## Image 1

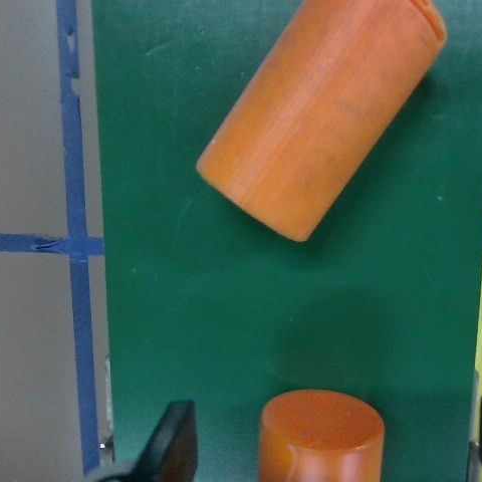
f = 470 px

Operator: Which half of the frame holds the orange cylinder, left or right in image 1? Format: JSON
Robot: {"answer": "right"}
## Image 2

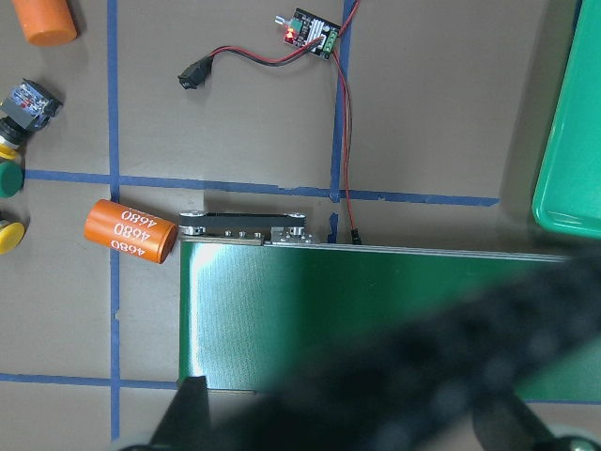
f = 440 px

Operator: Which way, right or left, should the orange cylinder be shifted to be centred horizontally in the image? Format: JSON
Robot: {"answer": "right"}
